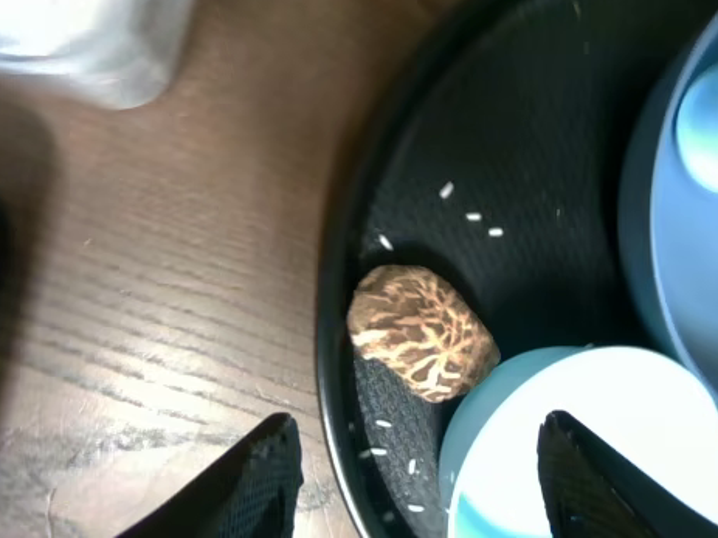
How far ahead of the fingertips, along the gripper's axis, is the white bowl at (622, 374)?
[a] 8.5 cm
[b] 12.0 cm
=> a
For the next grasp on the white bowl, shift left or shift right?
[a] left
[b] right
=> b
